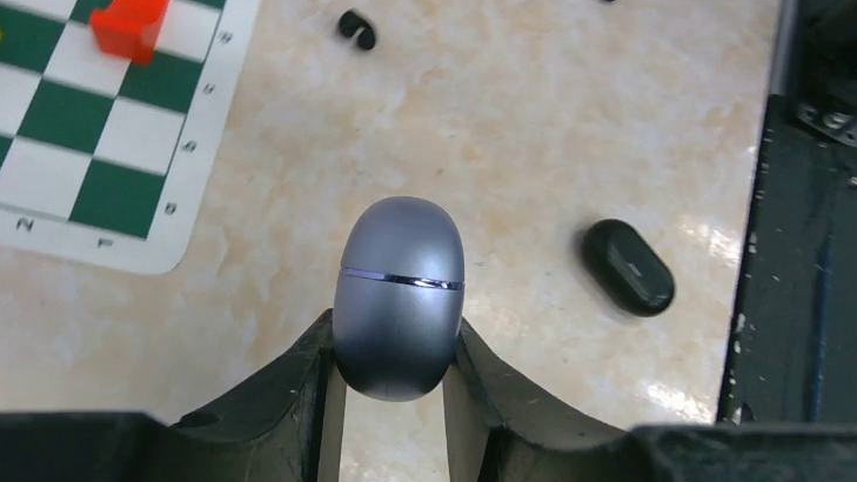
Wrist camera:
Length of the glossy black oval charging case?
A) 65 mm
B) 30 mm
A)
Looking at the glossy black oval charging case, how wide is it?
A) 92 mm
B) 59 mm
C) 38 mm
C)
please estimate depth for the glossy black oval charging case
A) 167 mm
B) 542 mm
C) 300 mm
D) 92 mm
C)
